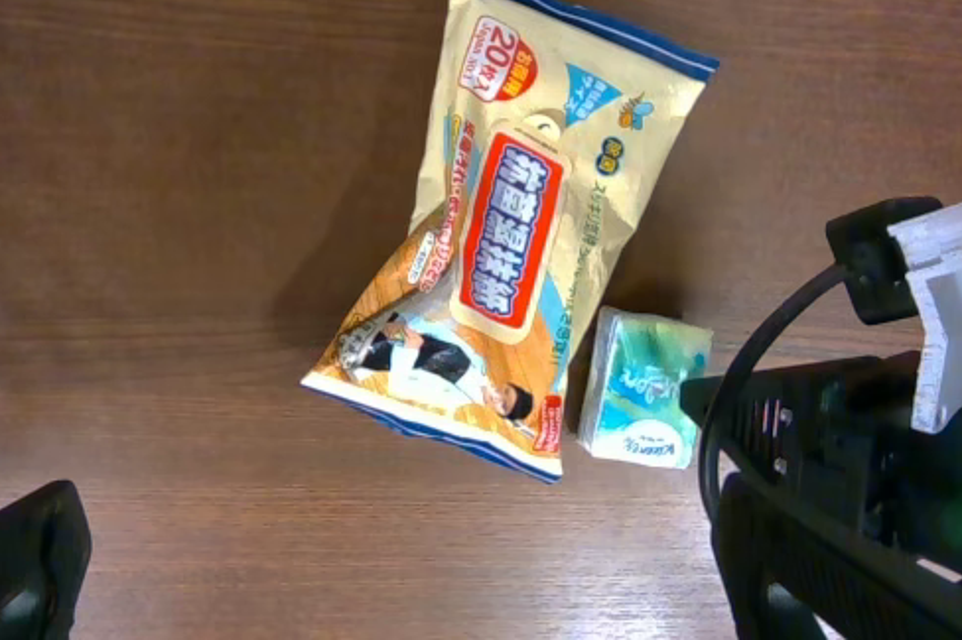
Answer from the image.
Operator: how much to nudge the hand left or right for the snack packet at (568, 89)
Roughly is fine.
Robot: right 3 inches
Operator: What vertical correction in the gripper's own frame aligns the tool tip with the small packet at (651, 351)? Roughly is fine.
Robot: down 4 inches
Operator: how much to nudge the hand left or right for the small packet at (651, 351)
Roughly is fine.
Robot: right 5 inches
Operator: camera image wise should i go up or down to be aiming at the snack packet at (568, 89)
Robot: up
